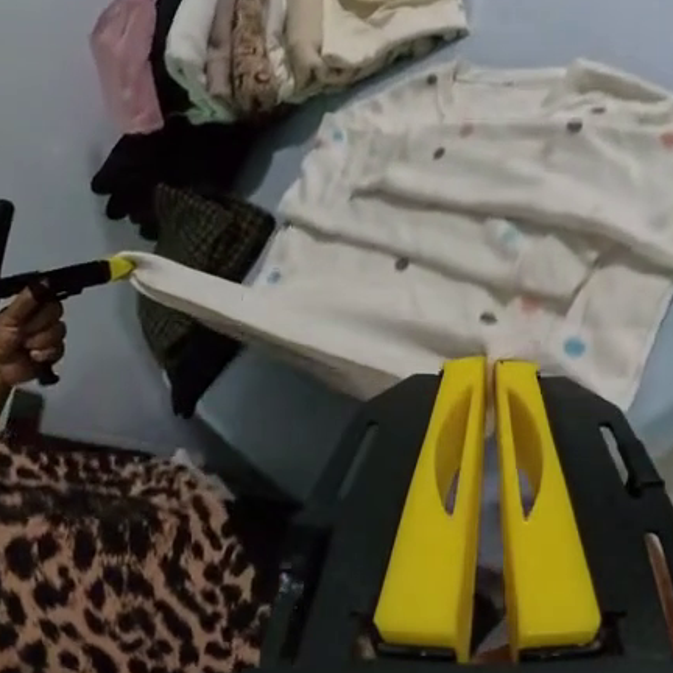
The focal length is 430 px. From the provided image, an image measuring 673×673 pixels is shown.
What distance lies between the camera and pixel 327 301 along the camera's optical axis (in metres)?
0.56

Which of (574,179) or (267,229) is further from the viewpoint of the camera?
(267,229)

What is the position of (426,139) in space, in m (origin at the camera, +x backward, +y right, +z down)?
(-0.550, 0.105, -0.266)

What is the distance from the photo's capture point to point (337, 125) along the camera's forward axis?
27.06 inches

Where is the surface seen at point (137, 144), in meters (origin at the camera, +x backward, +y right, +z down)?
(-0.807, -0.411, -0.369)

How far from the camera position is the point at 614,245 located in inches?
14.18

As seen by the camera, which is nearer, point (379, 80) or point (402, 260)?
point (402, 260)

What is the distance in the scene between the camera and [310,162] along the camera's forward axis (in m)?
0.69

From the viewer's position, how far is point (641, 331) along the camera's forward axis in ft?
1.06

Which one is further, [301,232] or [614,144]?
[301,232]

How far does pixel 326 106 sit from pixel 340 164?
0.733 feet

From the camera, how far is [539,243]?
41.5cm

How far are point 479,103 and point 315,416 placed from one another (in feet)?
1.54

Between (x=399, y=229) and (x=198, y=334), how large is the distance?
37.1cm

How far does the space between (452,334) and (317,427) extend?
214 mm

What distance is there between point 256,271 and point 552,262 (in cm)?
46.2

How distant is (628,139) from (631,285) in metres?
0.18

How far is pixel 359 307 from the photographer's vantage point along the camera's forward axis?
0.52m

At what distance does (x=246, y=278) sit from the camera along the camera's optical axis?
717 millimetres

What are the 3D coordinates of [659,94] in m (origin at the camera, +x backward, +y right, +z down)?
(-0.369, 0.346, -0.304)

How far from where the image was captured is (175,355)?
0.72 meters

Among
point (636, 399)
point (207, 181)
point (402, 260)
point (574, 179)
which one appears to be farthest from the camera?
point (207, 181)

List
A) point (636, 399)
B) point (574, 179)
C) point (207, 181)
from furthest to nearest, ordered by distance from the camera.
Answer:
point (207, 181), point (574, 179), point (636, 399)
